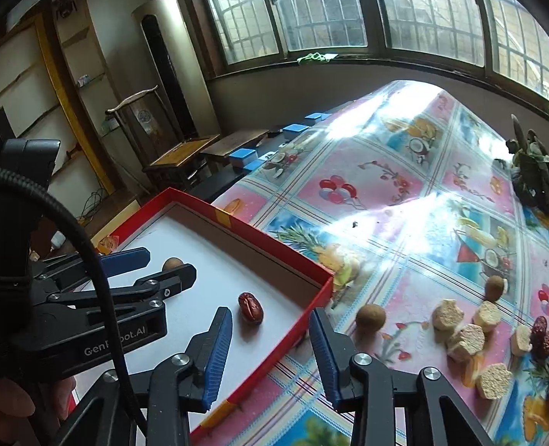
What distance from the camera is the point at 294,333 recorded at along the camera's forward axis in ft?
0.49

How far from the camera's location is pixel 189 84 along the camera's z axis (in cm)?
149.4

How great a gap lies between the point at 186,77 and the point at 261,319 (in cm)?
185.7

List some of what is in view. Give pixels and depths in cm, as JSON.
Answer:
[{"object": "date", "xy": [250, 308], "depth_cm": 17.2}]

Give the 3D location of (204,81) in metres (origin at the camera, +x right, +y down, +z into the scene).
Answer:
(-0.564, -1.217, 1.692)

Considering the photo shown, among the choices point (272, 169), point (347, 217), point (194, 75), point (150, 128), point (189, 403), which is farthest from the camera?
point (194, 75)

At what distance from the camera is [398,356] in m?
0.14

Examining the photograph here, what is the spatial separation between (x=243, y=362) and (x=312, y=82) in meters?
1.47

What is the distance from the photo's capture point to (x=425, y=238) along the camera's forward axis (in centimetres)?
21.1

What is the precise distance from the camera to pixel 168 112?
1.49 metres

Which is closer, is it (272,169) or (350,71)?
(272,169)

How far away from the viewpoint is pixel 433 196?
25.5cm

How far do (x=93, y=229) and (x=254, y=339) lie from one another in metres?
1.70

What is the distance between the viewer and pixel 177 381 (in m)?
0.06

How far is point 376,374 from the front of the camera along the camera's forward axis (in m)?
0.06

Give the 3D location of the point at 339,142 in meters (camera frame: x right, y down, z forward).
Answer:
(0.092, -0.116, 0.315)

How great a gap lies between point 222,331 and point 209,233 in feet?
0.61

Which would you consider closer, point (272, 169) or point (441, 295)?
point (441, 295)
